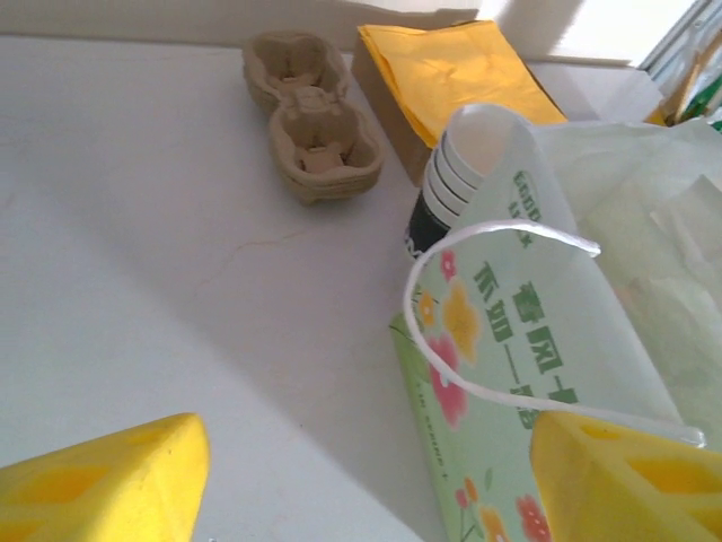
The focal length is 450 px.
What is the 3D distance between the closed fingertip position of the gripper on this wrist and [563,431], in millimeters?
38

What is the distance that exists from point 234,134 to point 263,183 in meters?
0.074

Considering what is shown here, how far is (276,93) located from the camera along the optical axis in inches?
17.53

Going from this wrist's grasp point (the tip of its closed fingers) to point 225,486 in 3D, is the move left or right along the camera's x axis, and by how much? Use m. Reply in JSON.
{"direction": "left", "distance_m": 0.105}

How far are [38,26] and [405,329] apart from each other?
1.814 ft

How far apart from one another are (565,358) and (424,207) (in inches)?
8.97

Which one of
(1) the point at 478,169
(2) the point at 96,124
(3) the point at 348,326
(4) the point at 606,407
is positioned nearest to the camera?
(4) the point at 606,407

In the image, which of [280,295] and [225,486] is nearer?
[225,486]

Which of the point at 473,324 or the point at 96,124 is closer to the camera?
the point at 473,324

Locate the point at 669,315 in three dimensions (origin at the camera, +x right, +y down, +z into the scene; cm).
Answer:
(18.5, 2.7, 26.5)

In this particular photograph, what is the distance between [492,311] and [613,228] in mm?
117

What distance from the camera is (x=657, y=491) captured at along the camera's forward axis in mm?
61

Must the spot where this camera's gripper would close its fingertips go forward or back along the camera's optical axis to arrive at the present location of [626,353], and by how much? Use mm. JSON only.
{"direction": "forward", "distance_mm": 65}

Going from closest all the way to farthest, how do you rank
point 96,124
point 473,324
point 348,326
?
point 473,324 < point 348,326 < point 96,124

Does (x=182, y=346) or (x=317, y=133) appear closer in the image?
(x=182, y=346)

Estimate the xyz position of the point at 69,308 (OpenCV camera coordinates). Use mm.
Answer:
(-247, 32, 371)

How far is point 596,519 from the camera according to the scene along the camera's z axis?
7.0 centimetres

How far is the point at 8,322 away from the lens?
1.167ft

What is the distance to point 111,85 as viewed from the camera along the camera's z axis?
0.493 m

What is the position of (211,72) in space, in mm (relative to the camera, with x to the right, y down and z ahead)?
(-182, -239, 535)

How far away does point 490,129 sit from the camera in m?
0.352

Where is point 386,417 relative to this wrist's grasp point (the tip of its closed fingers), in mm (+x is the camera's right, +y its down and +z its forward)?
(20, 93, 292)

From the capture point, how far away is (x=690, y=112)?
0.506 m

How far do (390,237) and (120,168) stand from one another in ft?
0.936

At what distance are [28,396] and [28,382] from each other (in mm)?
12

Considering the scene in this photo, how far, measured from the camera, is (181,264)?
41.1 cm

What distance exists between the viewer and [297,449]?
358 millimetres
